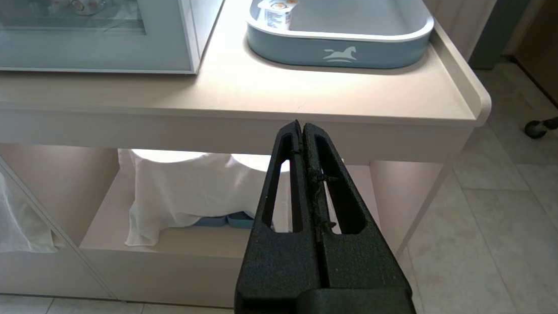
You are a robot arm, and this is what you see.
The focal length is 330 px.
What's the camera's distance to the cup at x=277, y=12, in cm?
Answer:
It's 58.5 centimetres away.
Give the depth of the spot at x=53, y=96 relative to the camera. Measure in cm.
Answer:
49.8 centimetres or so.
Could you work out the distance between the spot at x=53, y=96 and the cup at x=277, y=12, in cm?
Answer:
About 39.4 centimetres, straight-line.
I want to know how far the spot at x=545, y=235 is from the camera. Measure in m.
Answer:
It's about 1.381 metres away.
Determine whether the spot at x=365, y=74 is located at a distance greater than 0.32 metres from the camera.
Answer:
Yes.
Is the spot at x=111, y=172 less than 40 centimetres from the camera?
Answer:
No.
